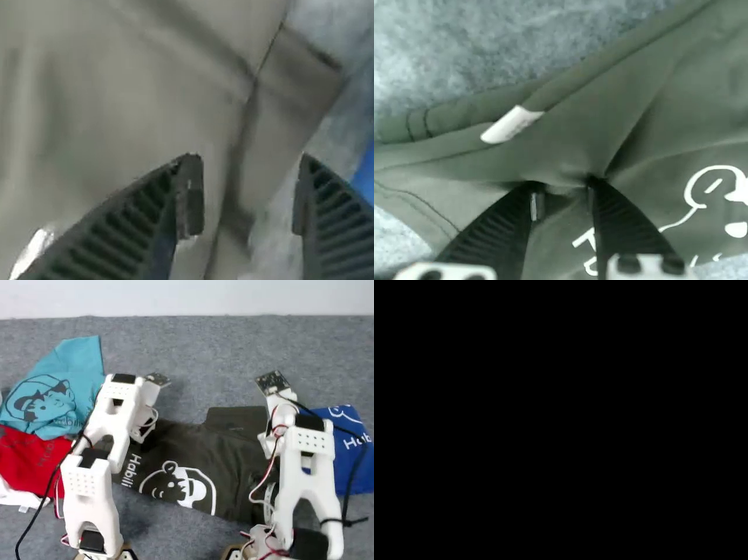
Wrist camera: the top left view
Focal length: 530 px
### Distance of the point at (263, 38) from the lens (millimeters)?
Approx. 170 mm.

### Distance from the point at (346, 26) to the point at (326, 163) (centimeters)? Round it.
Approx. 5 cm.

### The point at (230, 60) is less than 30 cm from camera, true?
Yes.

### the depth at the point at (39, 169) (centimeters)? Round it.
Approx. 18 cm.

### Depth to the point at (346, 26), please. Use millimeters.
Approx. 170 mm.

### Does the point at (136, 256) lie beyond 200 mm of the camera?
No.

